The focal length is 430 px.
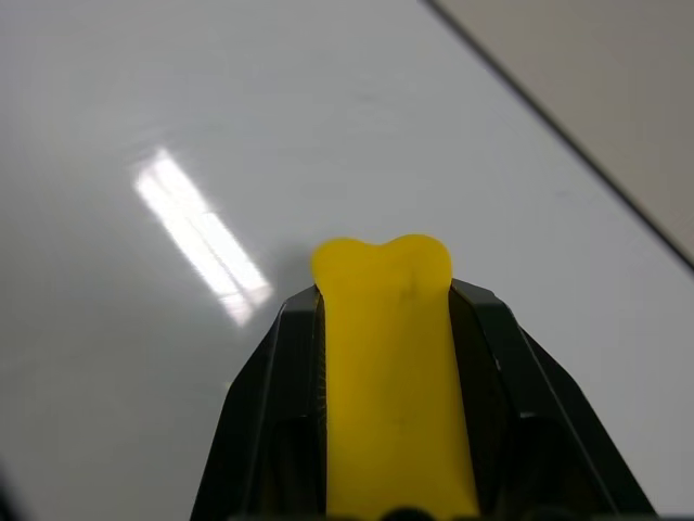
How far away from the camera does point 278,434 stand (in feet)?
0.197

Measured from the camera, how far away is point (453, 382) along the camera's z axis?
0.080m

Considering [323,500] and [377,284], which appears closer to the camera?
[323,500]

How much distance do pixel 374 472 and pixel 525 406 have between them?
0.029 m

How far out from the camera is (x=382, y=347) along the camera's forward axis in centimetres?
8.5

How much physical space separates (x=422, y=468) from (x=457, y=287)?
0.116ft

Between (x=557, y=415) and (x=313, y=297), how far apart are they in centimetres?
4.9

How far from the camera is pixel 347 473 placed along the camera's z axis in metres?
0.073

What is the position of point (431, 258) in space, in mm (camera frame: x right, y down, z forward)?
(20, 0, 95)

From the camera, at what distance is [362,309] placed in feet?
0.294

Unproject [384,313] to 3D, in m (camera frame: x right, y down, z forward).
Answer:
(0.009, 0.011, 0.089)

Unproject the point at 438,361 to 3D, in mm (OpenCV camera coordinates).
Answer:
(19, 20, 83)

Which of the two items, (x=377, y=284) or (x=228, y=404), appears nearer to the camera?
(x=228, y=404)

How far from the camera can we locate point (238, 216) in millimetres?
131

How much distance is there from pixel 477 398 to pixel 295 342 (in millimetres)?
32

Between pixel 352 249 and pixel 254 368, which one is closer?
pixel 254 368

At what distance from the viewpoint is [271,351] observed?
0.235 feet

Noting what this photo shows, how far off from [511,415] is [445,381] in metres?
0.020

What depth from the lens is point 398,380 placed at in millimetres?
82

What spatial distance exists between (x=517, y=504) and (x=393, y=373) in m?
0.029

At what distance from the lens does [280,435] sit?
0.198 feet
